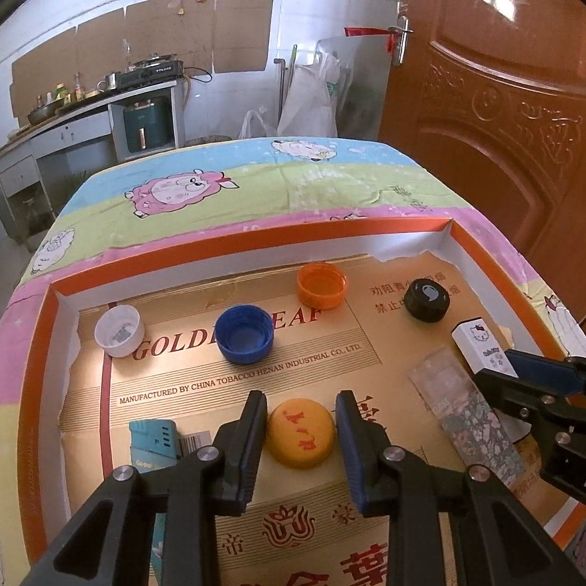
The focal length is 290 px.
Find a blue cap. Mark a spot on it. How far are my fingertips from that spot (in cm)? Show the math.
Where the fingertips would meet: pixel (303, 400), depth ≈ 13.1 cm
Blue cap: pixel (242, 328), depth ≈ 14.6 cm
Forward = object depth - fingertip depth = 14.6 - 13.1 = 1.5 cm
Right of the fingertips ≈ -3.1 cm
Down from the fingertips ≈ -3.3 cm
Distance = √(forward² + right² + down²) = √(1.5² + (-3.1)² + (-3.3)²) = 4.8 cm
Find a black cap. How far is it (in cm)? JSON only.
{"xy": [426, 299], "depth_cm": 16.4}
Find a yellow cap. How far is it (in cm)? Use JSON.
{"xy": [299, 427], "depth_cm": 10.9}
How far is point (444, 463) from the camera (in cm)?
11.6
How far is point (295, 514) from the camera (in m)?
0.100
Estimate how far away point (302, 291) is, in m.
0.163
